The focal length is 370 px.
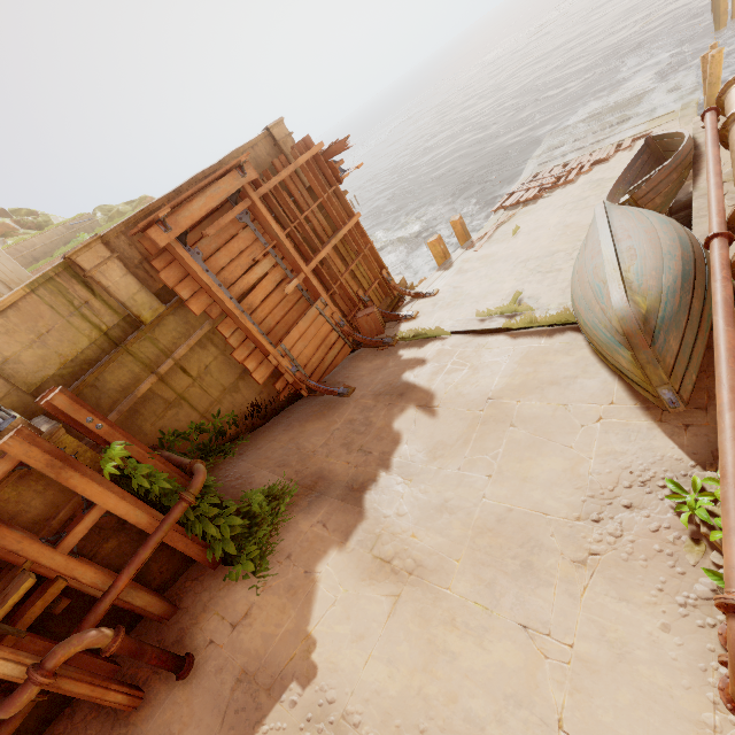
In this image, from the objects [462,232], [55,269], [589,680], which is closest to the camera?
[589,680]

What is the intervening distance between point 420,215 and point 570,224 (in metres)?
17.2

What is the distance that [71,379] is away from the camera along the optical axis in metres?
5.79

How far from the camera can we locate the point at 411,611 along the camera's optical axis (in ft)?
12.7

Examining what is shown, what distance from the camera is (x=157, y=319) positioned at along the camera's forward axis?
260 inches

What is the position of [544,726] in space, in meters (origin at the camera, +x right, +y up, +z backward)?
(1.38, -2.79, -2.86)

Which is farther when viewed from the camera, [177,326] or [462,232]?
[462,232]

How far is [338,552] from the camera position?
474 cm

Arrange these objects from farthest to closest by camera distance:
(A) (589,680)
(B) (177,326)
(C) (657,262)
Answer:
(B) (177,326) > (C) (657,262) > (A) (589,680)

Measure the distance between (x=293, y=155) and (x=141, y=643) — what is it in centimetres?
928

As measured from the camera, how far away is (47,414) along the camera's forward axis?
5.48m

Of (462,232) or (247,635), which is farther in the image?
(462,232)

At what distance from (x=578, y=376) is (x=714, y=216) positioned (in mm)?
2493

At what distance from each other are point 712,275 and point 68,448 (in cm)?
744

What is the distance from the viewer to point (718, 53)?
12586mm

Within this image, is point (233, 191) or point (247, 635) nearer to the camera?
point (247, 635)

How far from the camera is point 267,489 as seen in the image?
5938 mm

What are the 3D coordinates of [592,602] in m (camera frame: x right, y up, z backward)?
(2.02, -2.11, -3.31)

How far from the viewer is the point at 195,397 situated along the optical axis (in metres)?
7.07

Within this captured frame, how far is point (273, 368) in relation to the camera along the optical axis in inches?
321

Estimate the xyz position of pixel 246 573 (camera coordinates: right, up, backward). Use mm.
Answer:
(-1590, -2706, -4824)

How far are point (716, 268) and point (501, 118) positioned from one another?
40.9m

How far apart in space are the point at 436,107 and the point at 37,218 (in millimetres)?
69570
